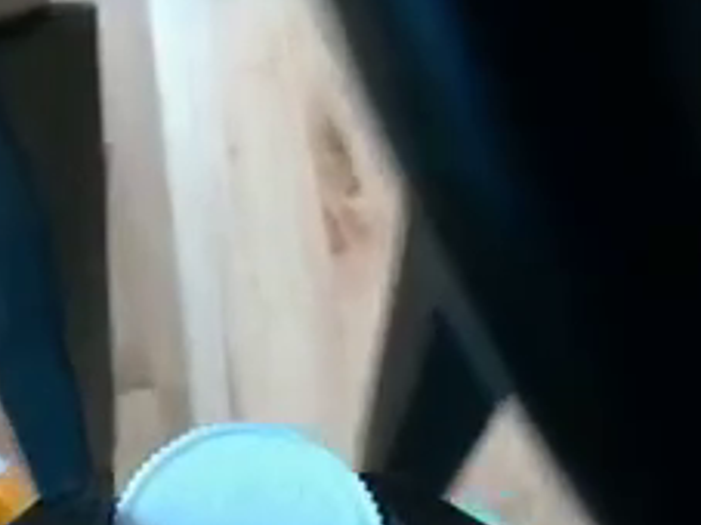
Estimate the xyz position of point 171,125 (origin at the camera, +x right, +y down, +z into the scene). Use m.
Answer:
(-0.055, -0.042, 0.303)

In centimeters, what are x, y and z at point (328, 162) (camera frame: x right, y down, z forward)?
(-0.8, -3.0, 30.9)

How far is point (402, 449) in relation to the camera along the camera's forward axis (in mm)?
140

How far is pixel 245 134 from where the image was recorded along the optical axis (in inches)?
12.10

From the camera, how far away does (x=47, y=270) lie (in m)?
0.106

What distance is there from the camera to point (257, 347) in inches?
10.72

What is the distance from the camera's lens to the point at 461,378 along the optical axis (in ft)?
0.454

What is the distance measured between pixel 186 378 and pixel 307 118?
0.316ft

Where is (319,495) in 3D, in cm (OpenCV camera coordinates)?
(-0.3, 2.1, 9.0)

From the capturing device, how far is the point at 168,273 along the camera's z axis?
0.277 metres

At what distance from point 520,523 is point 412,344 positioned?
5.74 inches

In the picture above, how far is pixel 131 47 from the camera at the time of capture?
0.314 m

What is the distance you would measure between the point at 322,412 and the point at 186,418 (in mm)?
36

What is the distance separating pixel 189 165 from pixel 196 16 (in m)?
0.058

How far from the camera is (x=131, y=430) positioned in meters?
0.252

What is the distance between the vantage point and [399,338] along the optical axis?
0.137 metres

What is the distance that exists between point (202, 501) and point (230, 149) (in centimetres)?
22.4
